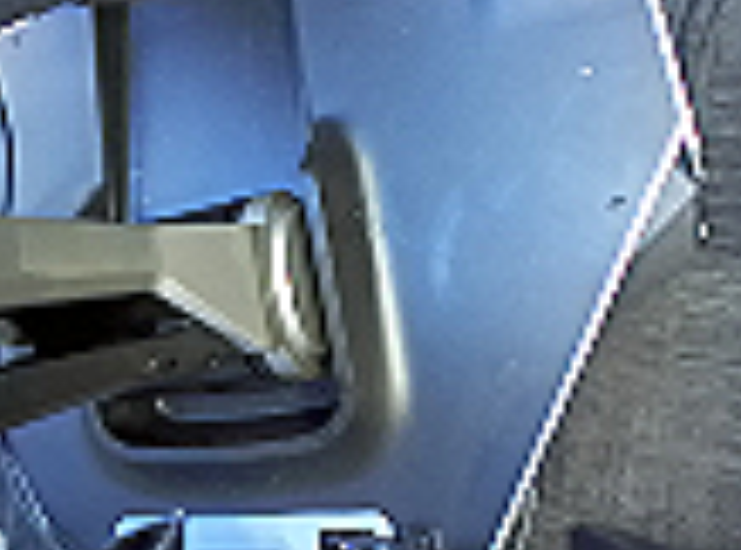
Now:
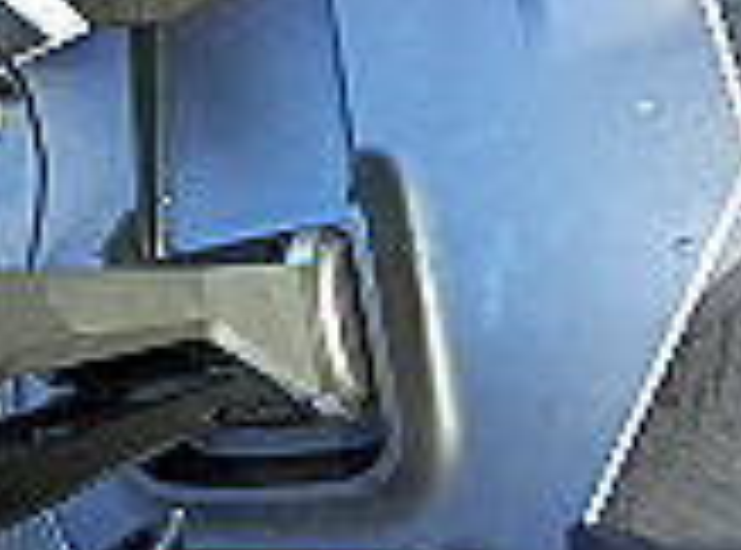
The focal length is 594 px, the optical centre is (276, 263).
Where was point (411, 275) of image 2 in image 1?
[363, 239]
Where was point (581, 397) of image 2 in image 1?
[524, 351]
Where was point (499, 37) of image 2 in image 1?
[447, 8]
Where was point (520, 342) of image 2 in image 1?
[467, 301]
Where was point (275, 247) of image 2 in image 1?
[229, 213]
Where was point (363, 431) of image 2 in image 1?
[321, 392]
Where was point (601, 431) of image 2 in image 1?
[543, 382]
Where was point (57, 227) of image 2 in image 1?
[26, 206]
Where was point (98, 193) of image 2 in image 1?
[66, 169]
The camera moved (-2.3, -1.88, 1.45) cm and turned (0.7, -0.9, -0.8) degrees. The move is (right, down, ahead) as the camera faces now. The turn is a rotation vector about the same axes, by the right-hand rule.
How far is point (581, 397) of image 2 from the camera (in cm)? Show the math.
In image 1: (524, 351)
Lens distortion: small
Corrected for the turn = (524, 351) rotated by (-0.7, 0.9, 0.8) degrees = (534, 363)
Shift in x = 534 - 581 = -47 px
Pixels from centre = 534 - 276 = 258 px
Depth = (focal length * move right - pixels from centre * move ahead) / shift = (594 * (-2.3) - 258 * 1.45) / (-47) = (-1366.2 - 374.1) / (-47) = -1740.3 / (-47) = 37.0 cm
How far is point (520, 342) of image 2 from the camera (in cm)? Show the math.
In image 1: (467, 301)
Lens distortion: small
Corrected for the turn = (467, 301) rotated by (-0.7, 0.9, 0.8) degrees = (477, 311)
Shift in x = 477 - 520 = -43 px
Pixels from centre = 477 - 276 = 201 px
Depth = (focal length * move right - pixels from centre * move ahead) / shift = (594 * (-2.3) - 201 * 1.45) / (-43) = (-1366.2 - 291.45) / (-43) = -1657.65 / (-43) = 38.6 cm
